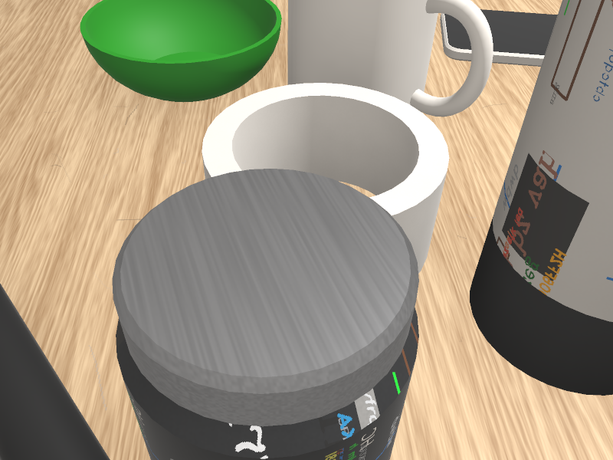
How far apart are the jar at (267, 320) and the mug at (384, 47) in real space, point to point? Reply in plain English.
Straight-line distance, the jar at (267, 320) to the mug at (384, 47): 8.1 in.

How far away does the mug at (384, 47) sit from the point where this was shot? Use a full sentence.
The range from the camera to the mug at (384, 47) is 11.0 in.

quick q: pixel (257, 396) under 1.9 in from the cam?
no

